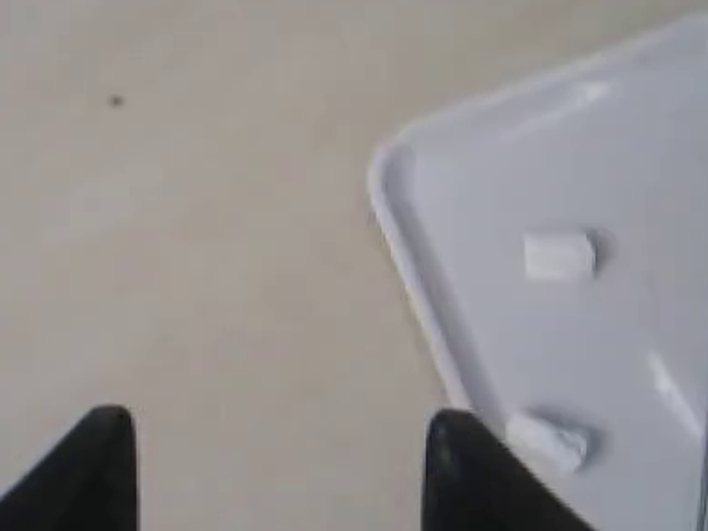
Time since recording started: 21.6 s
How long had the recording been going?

21.6 s

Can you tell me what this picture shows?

A blurry close-up shows two small white pieces on a white tray, which rests on a beige surface, with dark gripper fingers at the bottom edge.

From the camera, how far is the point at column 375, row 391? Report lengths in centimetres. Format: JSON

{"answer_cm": 38.5}

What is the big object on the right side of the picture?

A white tray

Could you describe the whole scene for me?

A pale, raised-edge tray lies on a plain beige surface and holds two small white chunks. Two black gripper fingers poke in from the bottom of the view, and there is a small dark spot on the surface at the upper left. The image is rather blurry.

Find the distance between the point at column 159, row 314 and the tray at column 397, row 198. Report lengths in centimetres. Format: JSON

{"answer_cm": 12.1}

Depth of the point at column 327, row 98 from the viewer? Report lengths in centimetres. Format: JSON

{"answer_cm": 44.3}

